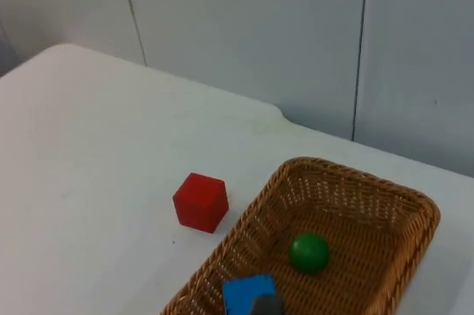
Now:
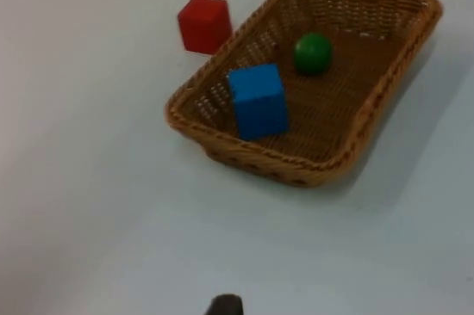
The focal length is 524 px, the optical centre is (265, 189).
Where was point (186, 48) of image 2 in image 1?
[182, 224]
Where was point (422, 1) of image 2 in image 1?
[419, 203]
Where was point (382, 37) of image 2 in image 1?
[379, 227]
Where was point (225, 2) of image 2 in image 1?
[222, 183]
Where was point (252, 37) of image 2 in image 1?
[248, 232]
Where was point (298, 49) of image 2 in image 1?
[295, 248]
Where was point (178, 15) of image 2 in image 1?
[174, 196]
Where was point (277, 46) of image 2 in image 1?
[275, 234]
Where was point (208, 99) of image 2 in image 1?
[202, 306]
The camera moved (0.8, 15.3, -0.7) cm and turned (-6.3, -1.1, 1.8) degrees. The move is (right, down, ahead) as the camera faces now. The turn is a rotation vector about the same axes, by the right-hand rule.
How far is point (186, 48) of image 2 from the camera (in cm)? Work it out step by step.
Same point in image 1: (182, 224)
Lens distortion: small
Corrected for the turn = (182, 224) rotated by (6.3, 1.1, -1.8) degrees = (193, 169)
Shift in y = 169 − 48 = 121 px
Pixels from centre = 169 − 189 = -20 px
Depth = (focal length × move down − pixels from centre × move ahead) / shift = (524 × 15.3 − (-20) × (-0.7)) / 121 = (8017.2 − 14) / 121 = 8003.2 / 121 = 66.1 cm
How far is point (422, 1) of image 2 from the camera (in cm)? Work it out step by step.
Same point in image 1: (419, 203)
Lens distortion: small
Corrected for the turn = (419, 203) rotated by (6.3, 1.1, -1.8) degrees = (430, 140)
Shift in y = 140 − 1 = 139 px
Pixels from centre = 140 − 189 = -49 px
Depth = (focal length × move down − pixels from centre × move ahead) / shift = (524 × 15.3 − (-49) × (-0.7)) / 139 = (8017.2 − 34.3) / 139 = 7982.9 / 139 = 57.4 cm
